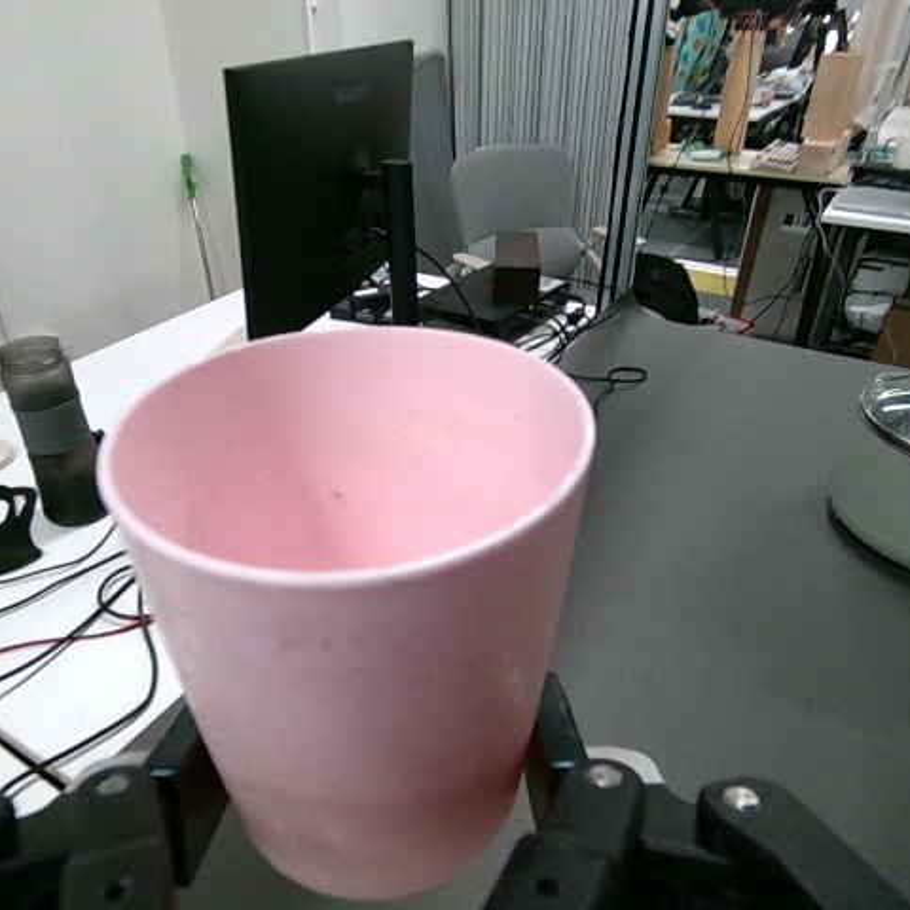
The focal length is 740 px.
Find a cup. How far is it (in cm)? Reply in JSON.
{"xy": [344, 507], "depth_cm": 14.4}
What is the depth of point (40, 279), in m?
2.223
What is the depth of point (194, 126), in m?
2.519
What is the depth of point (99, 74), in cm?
222.0
